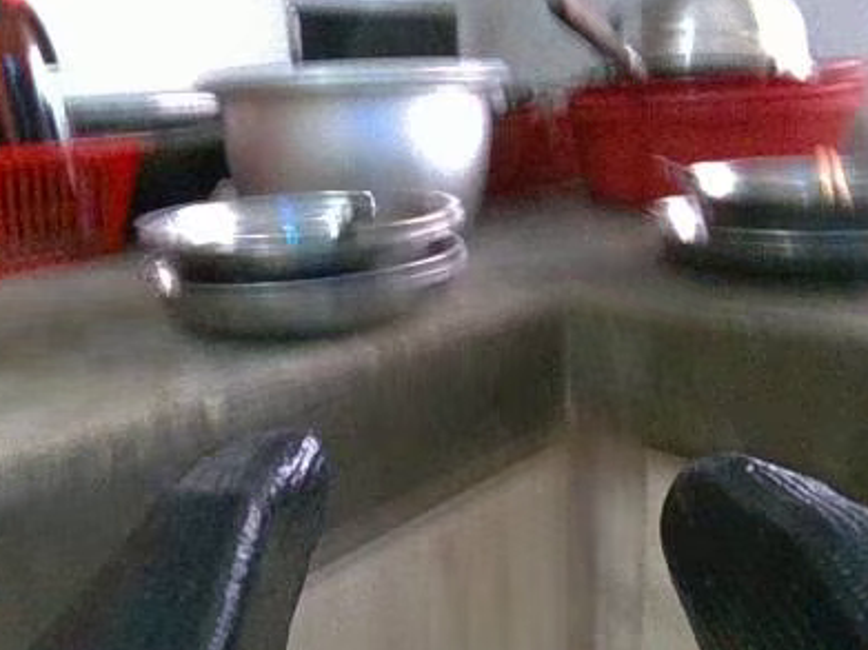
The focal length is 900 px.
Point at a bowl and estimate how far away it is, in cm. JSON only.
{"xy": [380, 125], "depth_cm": 61.5}
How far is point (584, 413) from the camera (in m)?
0.50
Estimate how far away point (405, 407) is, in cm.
41.1
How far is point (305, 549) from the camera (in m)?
0.09
